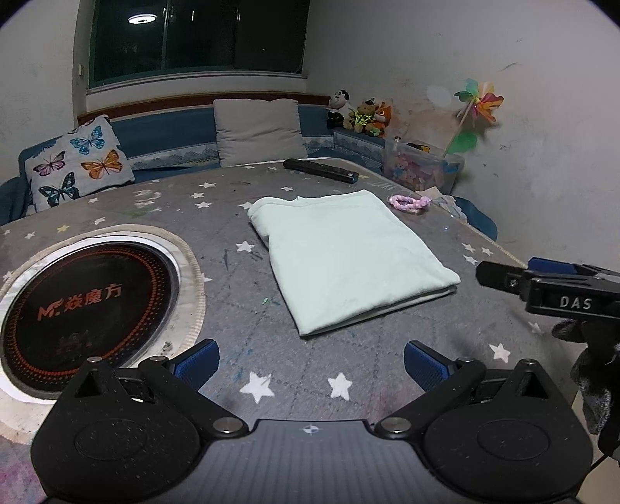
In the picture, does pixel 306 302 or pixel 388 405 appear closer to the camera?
pixel 388 405

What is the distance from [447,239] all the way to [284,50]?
2850 millimetres

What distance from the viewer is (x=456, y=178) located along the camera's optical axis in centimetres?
150.7

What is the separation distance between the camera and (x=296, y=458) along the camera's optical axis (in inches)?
1.97

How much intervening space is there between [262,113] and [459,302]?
179.9cm

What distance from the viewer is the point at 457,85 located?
1.270 metres

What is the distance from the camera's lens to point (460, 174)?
147.3cm

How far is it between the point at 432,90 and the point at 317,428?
6.363 feet

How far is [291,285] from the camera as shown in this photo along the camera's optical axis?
26.6 centimetres

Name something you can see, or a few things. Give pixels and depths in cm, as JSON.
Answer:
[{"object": "round black cooktop", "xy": [85, 302], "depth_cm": 23.2}, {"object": "table", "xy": [240, 310], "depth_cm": 25.1}, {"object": "folded pale green cloth", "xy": [349, 264], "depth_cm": 29.0}]

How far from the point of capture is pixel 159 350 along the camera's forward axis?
20.2 centimetres

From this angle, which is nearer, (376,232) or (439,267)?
(439,267)

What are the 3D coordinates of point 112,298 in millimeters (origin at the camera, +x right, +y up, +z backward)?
(-206, -27, -245)

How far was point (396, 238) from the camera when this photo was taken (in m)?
0.327

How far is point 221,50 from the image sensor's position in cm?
195.9

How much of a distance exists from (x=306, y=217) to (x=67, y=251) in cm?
34.1

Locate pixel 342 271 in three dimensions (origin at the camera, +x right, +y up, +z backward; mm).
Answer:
(28, 1, -282)

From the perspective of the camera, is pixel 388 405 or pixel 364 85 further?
pixel 364 85
